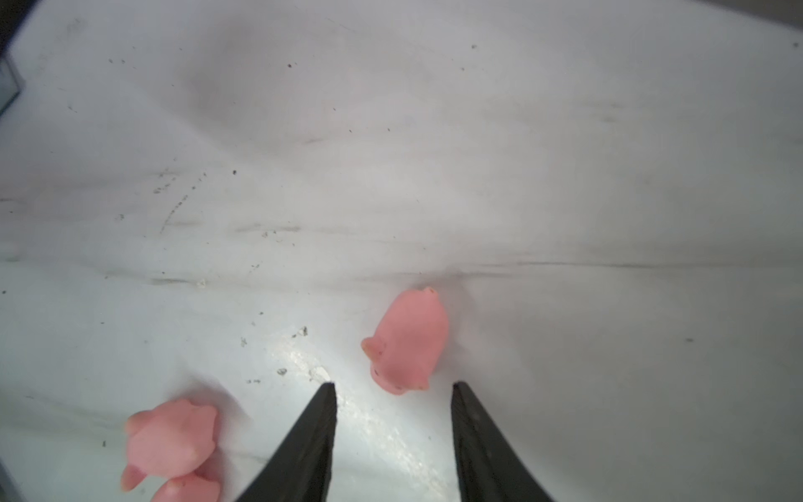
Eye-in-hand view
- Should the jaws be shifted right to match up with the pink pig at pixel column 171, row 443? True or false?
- False.
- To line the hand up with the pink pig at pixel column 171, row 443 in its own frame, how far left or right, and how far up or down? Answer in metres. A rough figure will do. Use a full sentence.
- The in-plane displacement from the gripper axis to the pink pig at pixel column 171, row 443 amounts to 0.11 m left and 0.06 m down.
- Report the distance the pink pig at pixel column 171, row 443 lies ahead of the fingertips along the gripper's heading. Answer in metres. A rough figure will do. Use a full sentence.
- Along the gripper's pointing direction, the pink pig at pixel column 171, row 443 lies ahead of the fingertips by 0.02 m.
